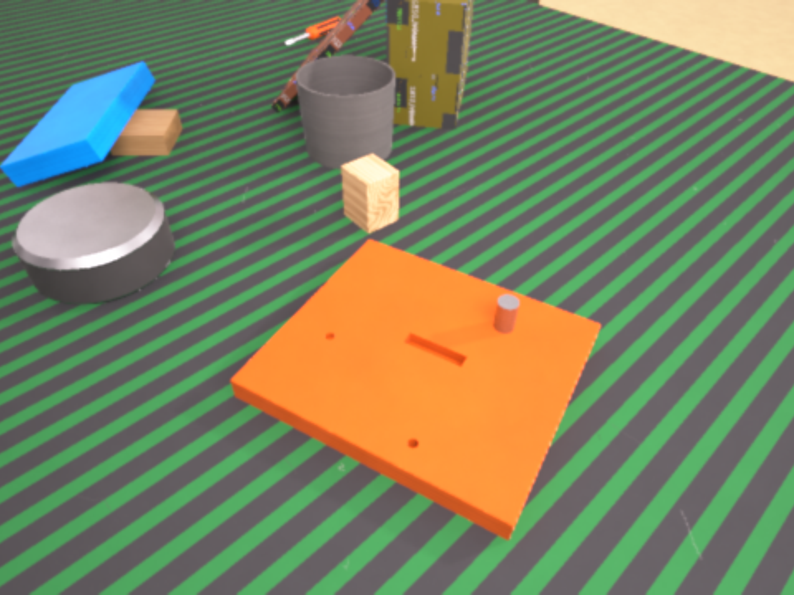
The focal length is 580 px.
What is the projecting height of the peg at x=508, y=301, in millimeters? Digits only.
18
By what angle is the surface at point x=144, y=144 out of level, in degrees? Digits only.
88
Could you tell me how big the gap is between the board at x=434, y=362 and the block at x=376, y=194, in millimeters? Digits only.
23
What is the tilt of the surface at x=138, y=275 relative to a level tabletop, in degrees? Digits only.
89
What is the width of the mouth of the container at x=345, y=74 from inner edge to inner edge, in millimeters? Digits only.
72
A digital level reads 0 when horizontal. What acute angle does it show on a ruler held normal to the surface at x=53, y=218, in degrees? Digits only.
90
